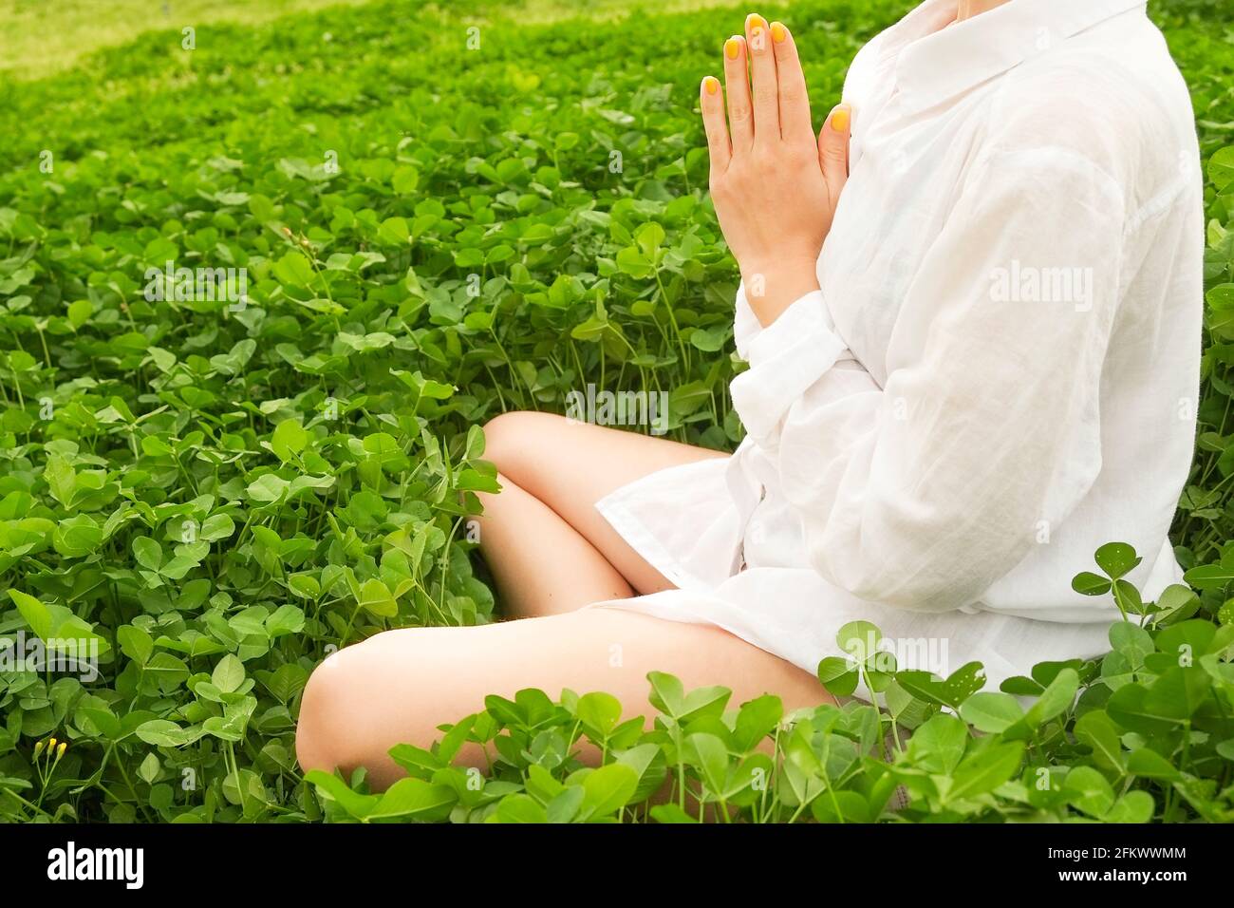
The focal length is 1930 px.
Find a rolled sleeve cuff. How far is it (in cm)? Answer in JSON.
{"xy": [785, 366], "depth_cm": 123.2}
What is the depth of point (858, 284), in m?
1.227
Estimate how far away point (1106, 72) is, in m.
1.122
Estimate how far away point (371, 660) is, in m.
1.239
